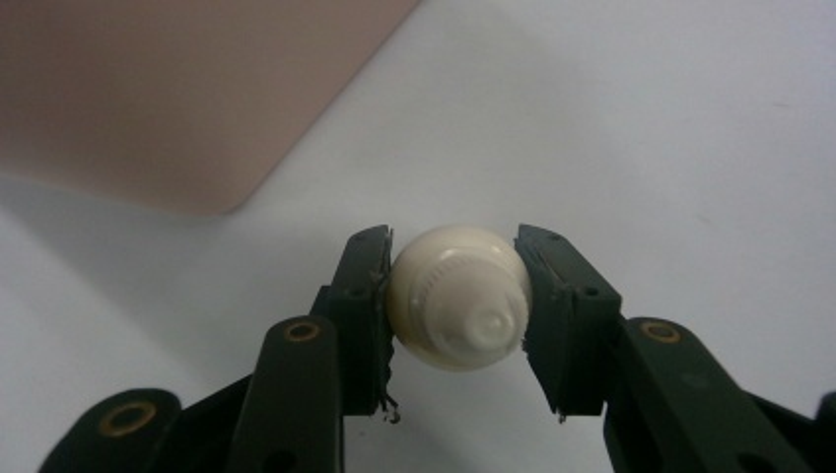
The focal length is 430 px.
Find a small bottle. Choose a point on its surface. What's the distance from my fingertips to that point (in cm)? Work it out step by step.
Where the fingertips would meet: pixel (451, 261), depth ~ 11.2 cm
Small bottle: pixel (460, 286), depth ~ 7.7 cm
Ahead = object depth - fingertip depth = 7.7 - 11.2 = -3.5 cm
Right of the fingertips ~ -0.1 cm
Down from the fingertips ~ 0.3 cm
Total distance = sqrt(ahead**2 + right**2 + down**2) = sqrt((-3.5)**2 + (-0.1)**2 + 0.3**2) = 3.5 cm
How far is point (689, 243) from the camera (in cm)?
15.7
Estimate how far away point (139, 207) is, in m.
0.156
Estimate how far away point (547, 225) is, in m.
0.157
